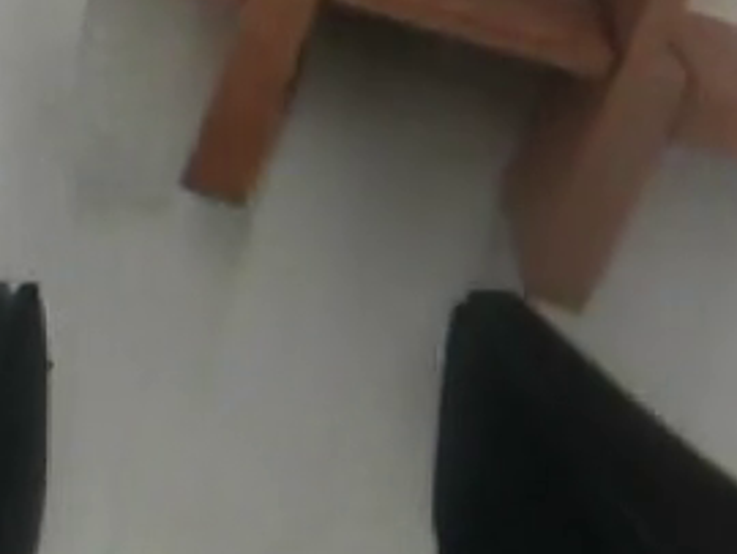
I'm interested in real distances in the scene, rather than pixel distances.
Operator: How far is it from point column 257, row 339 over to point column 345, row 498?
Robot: 0.9 inches
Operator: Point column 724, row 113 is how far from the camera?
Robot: 4.9 inches
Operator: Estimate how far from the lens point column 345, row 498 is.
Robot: 6.6 inches
